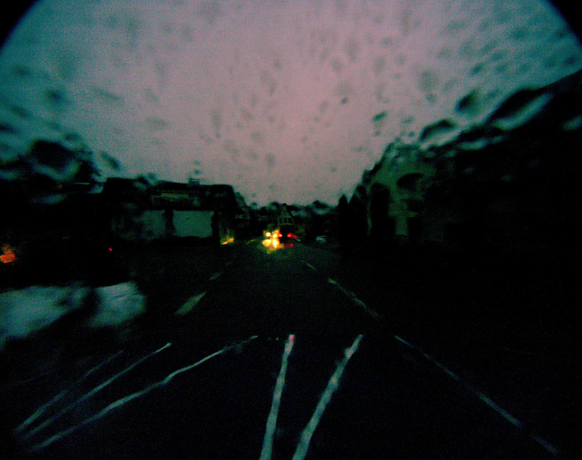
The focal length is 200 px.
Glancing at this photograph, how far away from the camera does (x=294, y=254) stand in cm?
1424

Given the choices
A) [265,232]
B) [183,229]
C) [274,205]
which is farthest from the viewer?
[274,205]

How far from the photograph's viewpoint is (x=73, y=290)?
5017 millimetres

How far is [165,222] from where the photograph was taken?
69.0 feet

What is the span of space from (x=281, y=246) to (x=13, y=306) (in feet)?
62.1

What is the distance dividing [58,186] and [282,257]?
6423cm

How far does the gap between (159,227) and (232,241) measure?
423 inches

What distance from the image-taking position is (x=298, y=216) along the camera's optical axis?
2600 inches

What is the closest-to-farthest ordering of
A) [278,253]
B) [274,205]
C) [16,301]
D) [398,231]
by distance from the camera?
[16,301], [278,253], [398,231], [274,205]

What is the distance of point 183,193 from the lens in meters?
31.3

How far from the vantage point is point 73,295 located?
15.6ft

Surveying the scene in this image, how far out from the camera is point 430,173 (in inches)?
557

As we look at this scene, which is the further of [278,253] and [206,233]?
[206,233]

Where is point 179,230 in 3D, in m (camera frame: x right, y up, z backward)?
(-12.00, 0.24, -21.68)

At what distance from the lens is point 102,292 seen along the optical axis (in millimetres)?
5758

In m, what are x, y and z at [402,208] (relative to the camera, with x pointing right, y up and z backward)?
(8.96, 1.95, -16.52)

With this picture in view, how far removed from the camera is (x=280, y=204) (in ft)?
193

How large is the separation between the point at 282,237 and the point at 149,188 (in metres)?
21.8

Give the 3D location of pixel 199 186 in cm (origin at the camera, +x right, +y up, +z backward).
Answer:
(-1604, 783, -3522)

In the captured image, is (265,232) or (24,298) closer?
(24,298)

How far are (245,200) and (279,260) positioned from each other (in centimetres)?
4149

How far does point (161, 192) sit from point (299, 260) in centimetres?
2774

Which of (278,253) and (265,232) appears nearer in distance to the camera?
(278,253)
